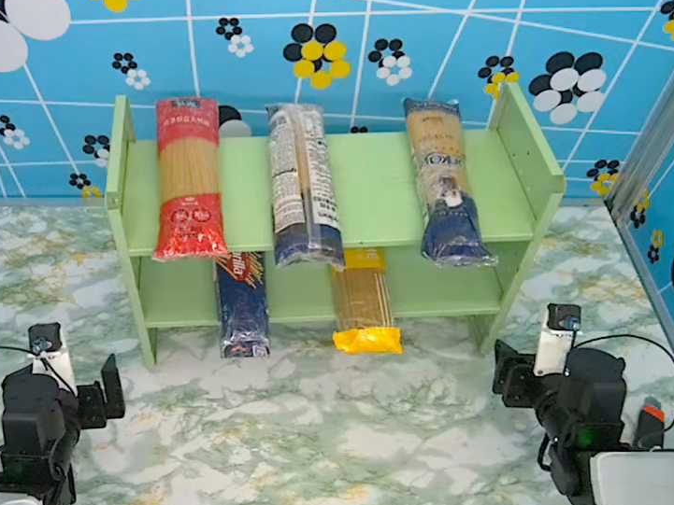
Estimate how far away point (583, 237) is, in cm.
117.0
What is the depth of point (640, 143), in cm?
114.8
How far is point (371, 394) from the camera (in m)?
0.989
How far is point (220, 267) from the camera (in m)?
0.927
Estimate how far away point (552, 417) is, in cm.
79.1
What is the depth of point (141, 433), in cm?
95.2
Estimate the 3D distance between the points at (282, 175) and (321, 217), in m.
0.082
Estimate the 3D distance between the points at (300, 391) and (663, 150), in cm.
72.6
